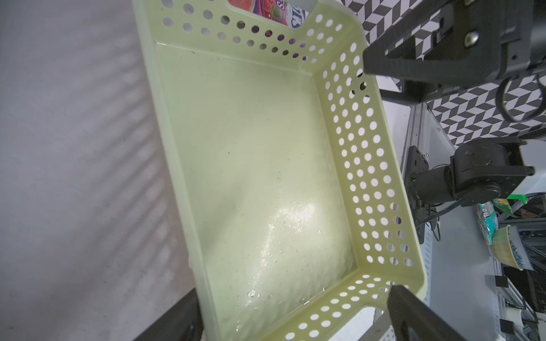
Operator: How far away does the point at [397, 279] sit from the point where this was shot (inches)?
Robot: 8
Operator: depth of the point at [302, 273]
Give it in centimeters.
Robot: 21
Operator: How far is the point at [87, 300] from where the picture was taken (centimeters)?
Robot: 12
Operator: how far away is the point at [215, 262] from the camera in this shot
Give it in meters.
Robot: 0.17
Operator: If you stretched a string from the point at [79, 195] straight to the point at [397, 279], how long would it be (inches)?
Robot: 11
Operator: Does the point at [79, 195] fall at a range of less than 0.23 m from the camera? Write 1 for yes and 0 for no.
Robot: 1
